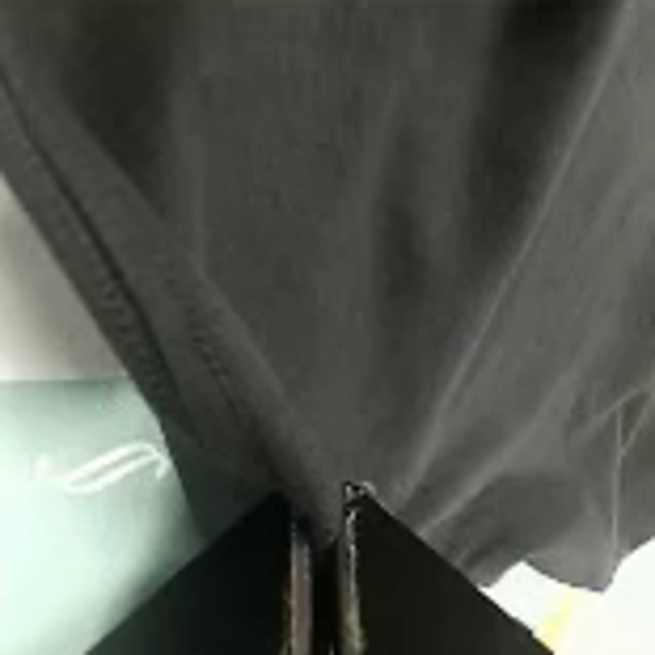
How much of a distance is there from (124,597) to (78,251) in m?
0.09

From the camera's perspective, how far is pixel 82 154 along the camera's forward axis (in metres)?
0.15

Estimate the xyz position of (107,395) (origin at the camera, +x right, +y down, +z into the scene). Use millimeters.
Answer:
(-40, 12, 186)

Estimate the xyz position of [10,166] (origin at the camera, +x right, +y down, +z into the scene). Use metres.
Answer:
(-0.047, -0.024, 0.151)

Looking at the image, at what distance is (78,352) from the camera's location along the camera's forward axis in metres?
0.18

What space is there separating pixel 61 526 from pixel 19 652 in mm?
26

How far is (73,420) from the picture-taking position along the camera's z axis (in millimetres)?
181

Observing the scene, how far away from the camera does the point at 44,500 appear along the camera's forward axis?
183 millimetres

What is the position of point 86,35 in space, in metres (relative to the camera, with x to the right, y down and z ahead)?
(-0.036, -0.044, 0.154)

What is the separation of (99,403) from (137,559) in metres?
0.04

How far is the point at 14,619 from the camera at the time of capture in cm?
18.7

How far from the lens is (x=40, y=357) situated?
6.71 inches

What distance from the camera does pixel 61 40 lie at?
150 millimetres

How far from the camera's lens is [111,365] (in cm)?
18.4

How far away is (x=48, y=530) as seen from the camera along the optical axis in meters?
0.19
